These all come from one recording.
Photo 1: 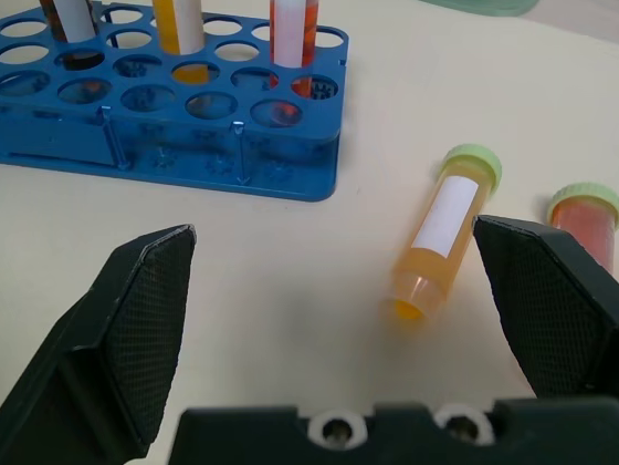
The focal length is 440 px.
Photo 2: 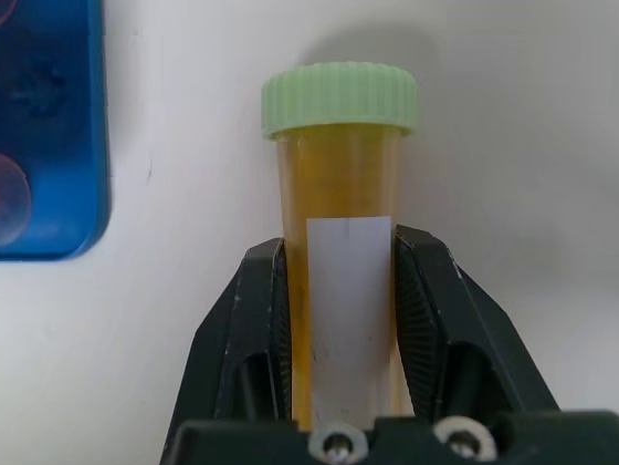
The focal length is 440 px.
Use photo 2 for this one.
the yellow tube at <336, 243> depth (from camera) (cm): 8.3
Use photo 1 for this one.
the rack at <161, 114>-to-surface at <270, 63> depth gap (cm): 4.4
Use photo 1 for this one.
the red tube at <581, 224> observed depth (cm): 22.4
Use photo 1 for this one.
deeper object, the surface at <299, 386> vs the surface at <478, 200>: surface at <478, 200>
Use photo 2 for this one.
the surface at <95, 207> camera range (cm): 11.9
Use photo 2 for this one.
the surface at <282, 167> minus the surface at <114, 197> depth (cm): -3.3
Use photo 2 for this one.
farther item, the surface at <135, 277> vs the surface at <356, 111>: surface at <135, 277>
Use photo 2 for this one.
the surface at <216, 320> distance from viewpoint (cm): 7.0
